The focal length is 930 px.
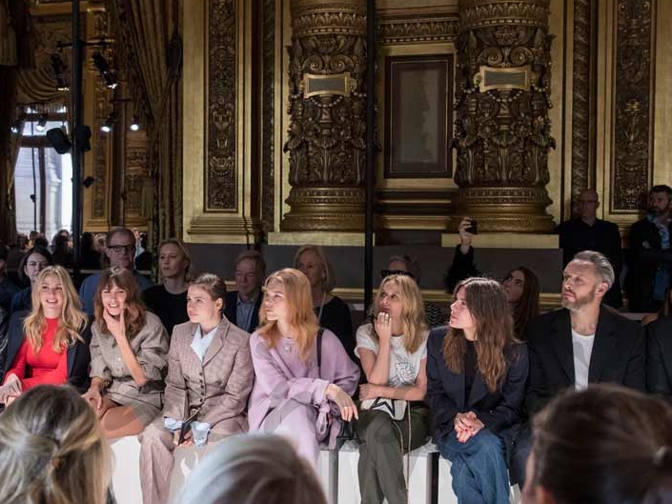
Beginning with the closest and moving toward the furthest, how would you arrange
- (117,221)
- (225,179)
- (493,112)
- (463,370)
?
(463,370) < (493,112) < (225,179) < (117,221)

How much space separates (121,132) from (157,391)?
45.1ft

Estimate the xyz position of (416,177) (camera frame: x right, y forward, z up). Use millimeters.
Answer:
(691, 8093, 645)

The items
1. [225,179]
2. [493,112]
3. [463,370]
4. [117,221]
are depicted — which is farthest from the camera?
[117,221]

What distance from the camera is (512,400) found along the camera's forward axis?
13.1 feet

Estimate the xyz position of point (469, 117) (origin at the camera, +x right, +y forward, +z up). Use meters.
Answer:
(1.02, 7.16, 1.03)

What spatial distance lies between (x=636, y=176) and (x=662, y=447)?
6817mm

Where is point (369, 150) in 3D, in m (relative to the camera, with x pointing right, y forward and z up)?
(0.17, 4.91, 0.54)

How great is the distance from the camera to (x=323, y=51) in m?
7.55

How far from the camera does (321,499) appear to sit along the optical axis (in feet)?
4.31

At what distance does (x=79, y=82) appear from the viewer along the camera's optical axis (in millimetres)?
5825

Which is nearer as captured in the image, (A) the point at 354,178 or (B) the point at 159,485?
(B) the point at 159,485

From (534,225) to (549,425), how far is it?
5883mm

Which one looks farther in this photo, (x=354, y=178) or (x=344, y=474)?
(x=354, y=178)

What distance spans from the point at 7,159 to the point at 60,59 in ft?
11.7

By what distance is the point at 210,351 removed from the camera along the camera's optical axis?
425cm

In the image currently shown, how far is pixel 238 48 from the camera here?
8.29m

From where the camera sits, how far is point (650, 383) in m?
4.05

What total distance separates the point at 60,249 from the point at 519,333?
9.55 metres

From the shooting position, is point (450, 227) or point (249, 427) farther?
point (450, 227)

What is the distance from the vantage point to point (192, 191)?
8.46 metres

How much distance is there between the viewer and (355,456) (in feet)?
13.5

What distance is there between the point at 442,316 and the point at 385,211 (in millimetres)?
2237
